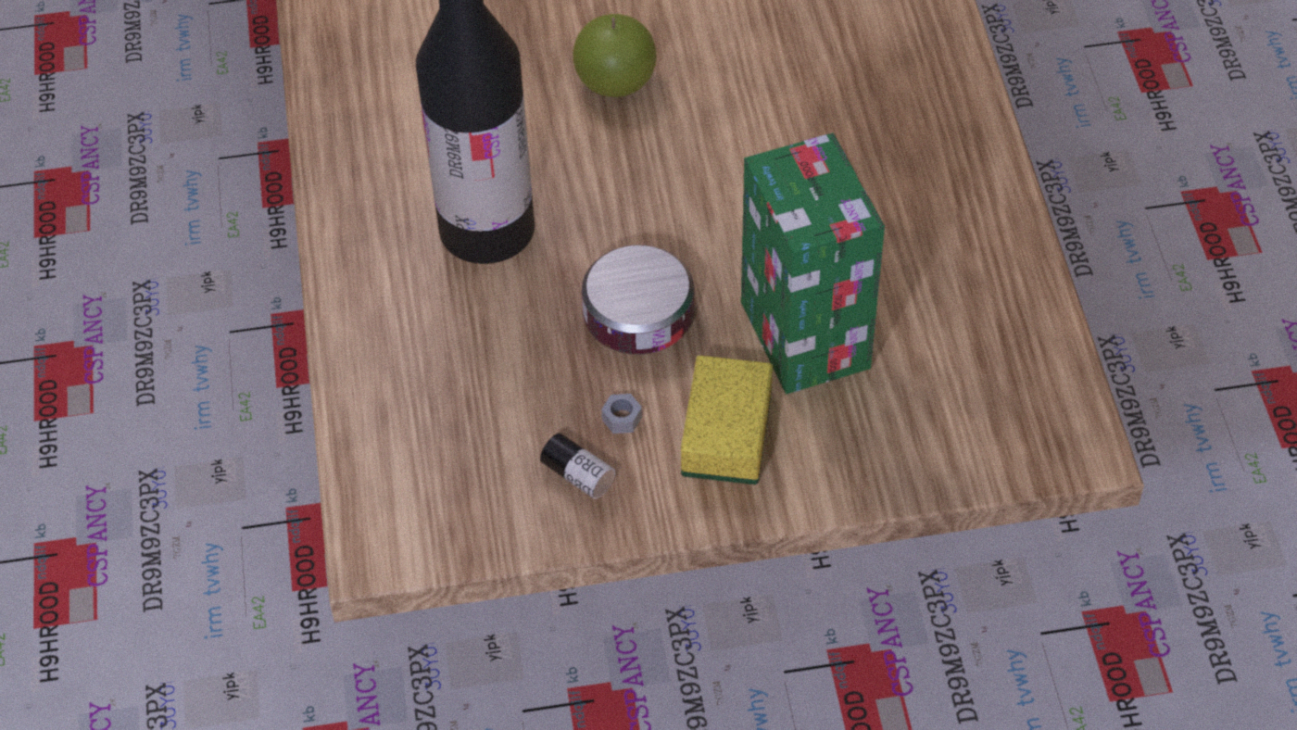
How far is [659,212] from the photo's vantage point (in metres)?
1.828

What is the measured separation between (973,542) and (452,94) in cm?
93.9

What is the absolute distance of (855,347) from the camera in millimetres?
1702

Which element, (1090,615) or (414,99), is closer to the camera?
(414,99)

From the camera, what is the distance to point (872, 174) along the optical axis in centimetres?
184.8

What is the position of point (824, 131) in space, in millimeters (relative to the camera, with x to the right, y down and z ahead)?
(143, -190, 1877)

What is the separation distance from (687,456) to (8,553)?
101.1 cm

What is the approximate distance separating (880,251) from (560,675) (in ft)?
2.655

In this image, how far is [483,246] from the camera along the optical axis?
5.850 ft

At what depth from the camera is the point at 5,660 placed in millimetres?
2308

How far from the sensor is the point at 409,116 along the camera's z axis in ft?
6.218

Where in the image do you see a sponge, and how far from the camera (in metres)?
(726, 420), 1.663 metres

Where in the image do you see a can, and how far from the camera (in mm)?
(638, 299), 1731 mm

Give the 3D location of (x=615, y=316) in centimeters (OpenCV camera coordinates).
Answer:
(-2.4, -3.6, 172.2)

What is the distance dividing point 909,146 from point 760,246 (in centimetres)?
25.4

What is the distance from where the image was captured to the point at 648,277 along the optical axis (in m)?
1.744

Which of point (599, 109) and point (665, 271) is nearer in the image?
point (665, 271)

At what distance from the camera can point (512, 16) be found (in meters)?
1.962

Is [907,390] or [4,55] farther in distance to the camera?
[4,55]
